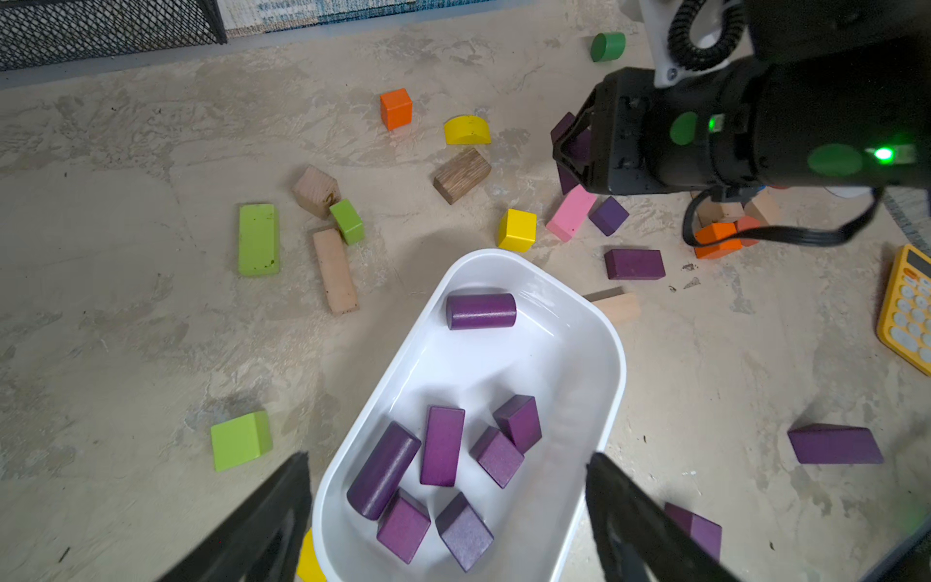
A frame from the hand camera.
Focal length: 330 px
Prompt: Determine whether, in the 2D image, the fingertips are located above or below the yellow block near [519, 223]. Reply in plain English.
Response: The fingertips appear below the yellow block near [519, 223] in the 2D image.

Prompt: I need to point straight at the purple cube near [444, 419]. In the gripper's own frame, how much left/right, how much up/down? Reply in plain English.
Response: Move the gripper 0.4 cm left and 11.9 cm down.

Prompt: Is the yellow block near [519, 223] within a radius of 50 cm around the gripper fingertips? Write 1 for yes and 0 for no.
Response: 1

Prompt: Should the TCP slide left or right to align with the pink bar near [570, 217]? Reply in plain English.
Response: Right.

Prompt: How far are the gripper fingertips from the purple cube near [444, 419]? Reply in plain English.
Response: My estimate: 17.0 cm.

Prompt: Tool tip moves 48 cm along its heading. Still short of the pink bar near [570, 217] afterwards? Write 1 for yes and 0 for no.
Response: 0

